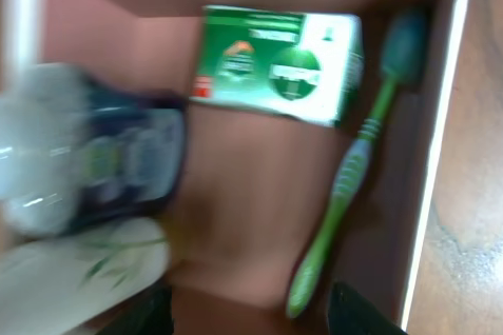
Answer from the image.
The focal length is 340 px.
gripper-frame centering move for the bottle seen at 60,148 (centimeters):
left: 7.3, up: 2.2
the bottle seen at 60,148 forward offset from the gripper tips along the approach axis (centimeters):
6.0
